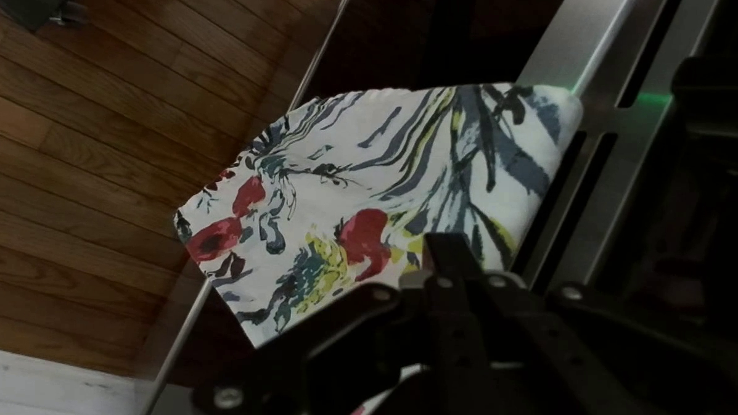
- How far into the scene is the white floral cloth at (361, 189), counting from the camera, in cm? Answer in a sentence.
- The z-distance from the camera to the white floral cloth at (361, 189) is 27.4 centimetres.
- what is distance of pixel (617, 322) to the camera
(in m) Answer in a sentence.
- Pixel (617, 322) sits 0.108 metres from the camera.
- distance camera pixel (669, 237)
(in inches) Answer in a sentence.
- The distance from the camera to pixel (669, 237) is 8.0 inches.
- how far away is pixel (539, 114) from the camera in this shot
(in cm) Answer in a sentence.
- Pixel (539, 114) has a depth from the camera of 20.2 centimetres.
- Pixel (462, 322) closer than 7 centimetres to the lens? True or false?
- False
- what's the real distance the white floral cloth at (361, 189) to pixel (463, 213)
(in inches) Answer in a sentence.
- The distance of the white floral cloth at (361, 189) from pixel (463, 213) is about 3.3 inches.
